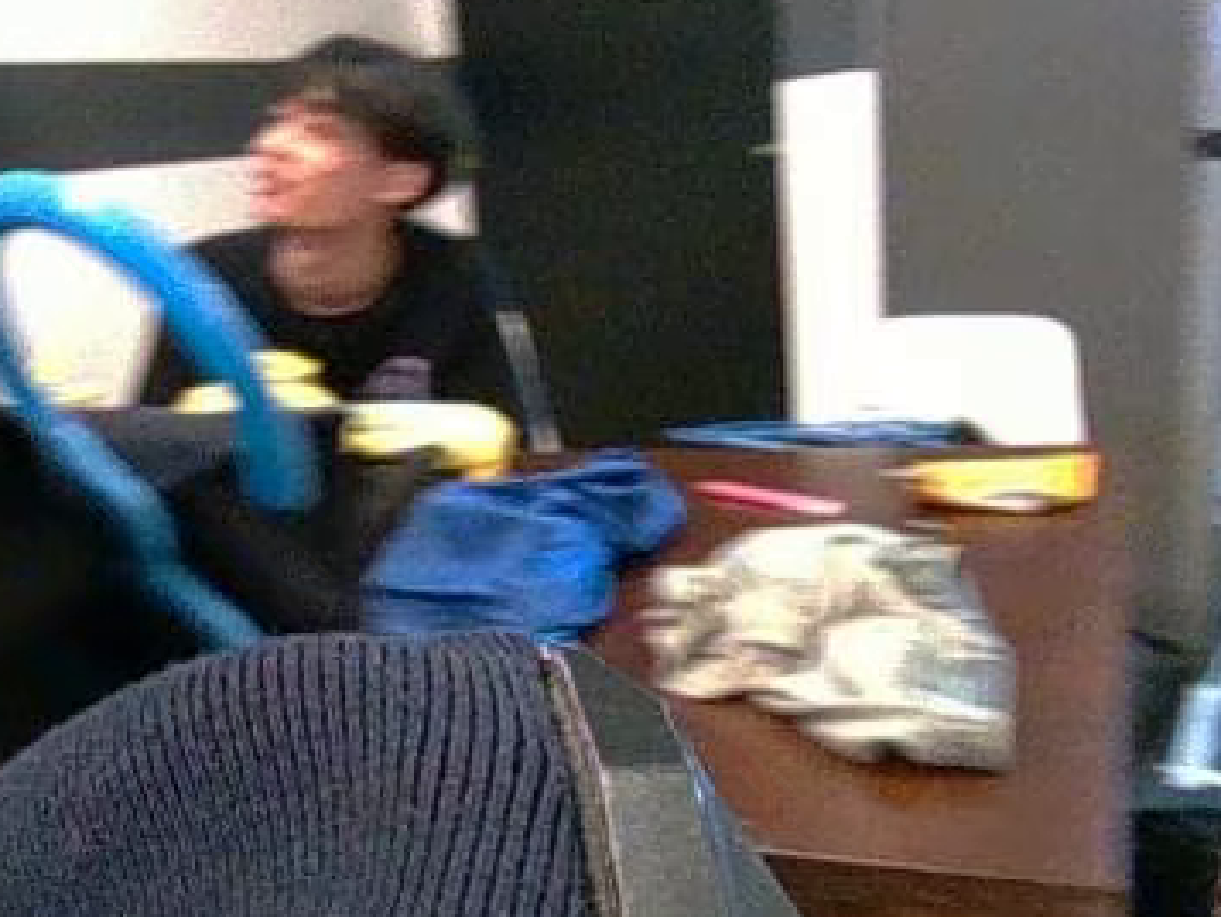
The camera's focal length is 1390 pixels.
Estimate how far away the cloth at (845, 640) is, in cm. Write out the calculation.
Real size ≈ 19.3 cm
Endpoints: (647, 624), (1011, 654)
Apparent size = sqrt((1011 - 647)^2 + (654 - 624)^2) = 365 px
Distance from the camera = focal length * real size / apparent size = 1390 * 19.3 / 365 = 73.5 cm
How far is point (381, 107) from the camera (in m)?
1.24
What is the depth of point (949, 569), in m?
0.80
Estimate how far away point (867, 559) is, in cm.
74.8
